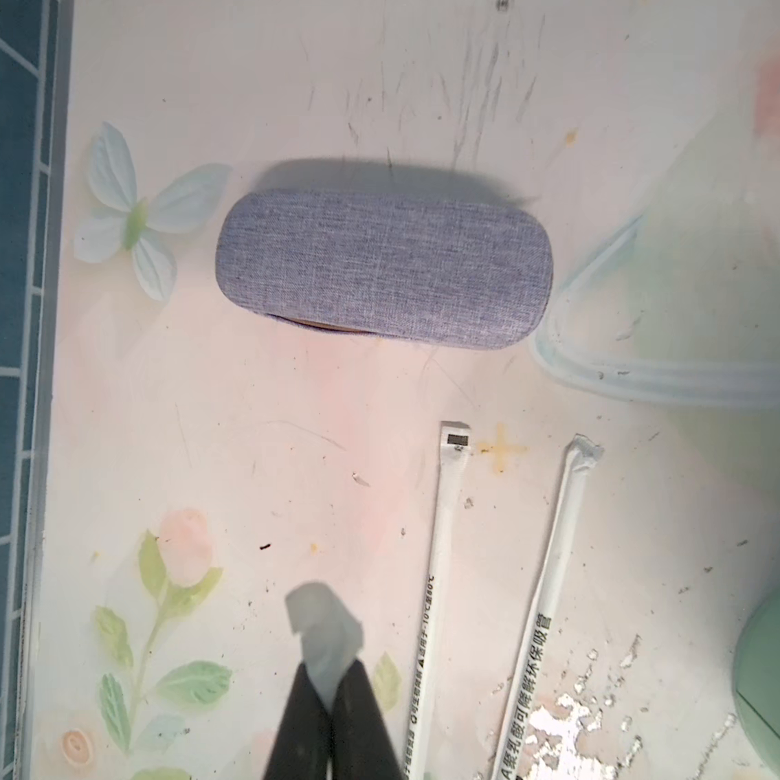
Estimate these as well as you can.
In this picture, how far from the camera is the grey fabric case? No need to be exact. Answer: Around 21cm
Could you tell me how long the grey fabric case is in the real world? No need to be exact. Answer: Around 16cm
